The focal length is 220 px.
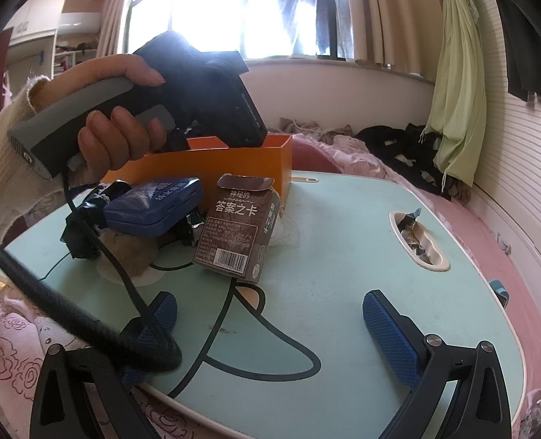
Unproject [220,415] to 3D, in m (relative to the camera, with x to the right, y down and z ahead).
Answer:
(-0.021, 0.082, 0.065)

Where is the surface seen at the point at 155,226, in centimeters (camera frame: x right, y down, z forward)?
(-7.3, 0.4, 13.0)

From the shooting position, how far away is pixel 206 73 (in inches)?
4.67

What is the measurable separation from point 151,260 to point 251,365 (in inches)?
4.54

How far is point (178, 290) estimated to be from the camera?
0.441 ft

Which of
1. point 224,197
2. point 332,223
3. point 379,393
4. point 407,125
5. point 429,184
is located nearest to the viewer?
point 379,393

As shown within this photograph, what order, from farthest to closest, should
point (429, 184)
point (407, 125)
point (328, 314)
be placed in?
point (407, 125) → point (429, 184) → point (328, 314)

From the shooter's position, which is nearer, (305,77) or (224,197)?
(224,197)

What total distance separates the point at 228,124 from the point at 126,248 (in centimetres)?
12.2

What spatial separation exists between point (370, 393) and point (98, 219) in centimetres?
21.9

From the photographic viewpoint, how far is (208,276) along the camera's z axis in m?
0.147

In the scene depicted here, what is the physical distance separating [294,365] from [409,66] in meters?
1.410

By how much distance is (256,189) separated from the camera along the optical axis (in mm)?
138

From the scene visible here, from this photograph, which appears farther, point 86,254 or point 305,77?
point 305,77

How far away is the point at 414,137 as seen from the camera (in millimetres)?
960

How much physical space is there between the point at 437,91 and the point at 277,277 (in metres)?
1.132

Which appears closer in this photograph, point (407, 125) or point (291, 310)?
point (291, 310)

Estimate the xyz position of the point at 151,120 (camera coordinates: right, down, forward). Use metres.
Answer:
(-0.074, -0.063, 0.116)

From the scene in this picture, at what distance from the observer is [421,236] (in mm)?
189

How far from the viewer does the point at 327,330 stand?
108mm

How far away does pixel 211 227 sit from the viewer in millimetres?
138

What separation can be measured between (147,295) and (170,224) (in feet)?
0.169

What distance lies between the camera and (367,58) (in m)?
0.890
